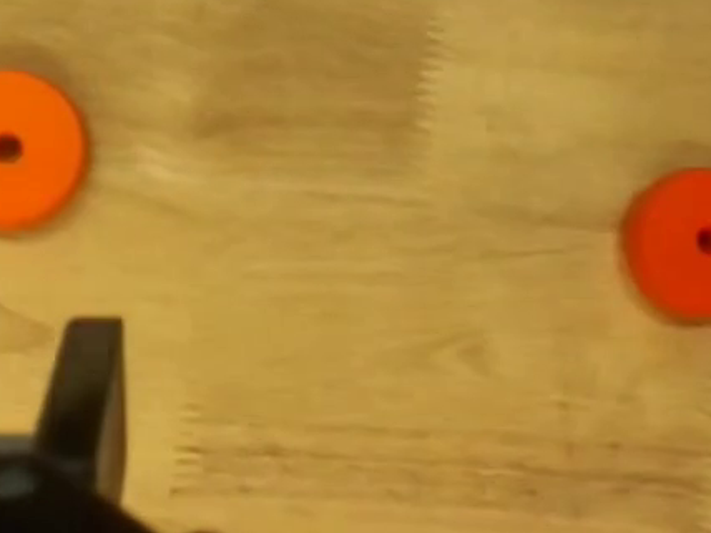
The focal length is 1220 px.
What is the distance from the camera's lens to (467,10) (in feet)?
1.004

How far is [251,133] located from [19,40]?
60 mm

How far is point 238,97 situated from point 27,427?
9.3 centimetres

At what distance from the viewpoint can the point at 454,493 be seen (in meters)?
0.301

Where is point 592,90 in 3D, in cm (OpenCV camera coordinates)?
(5.8, -4.4, 31.2)

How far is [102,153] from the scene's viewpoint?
0.933 feet

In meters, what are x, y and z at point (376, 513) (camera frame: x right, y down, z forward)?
(0.004, 0.059, 0.297)

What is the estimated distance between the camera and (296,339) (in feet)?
0.963

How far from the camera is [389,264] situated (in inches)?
11.79

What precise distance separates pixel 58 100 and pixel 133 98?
0.066 feet

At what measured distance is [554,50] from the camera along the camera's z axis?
310 mm

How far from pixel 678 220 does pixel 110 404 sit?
0.205 metres

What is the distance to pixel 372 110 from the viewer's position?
0.300 m

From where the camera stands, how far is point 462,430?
302mm

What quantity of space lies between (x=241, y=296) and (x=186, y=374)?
2.3cm

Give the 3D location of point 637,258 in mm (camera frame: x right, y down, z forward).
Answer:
(68, -2, 307)

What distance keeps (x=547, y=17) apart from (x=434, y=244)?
0.065 metres

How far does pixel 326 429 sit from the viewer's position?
29.5 cm
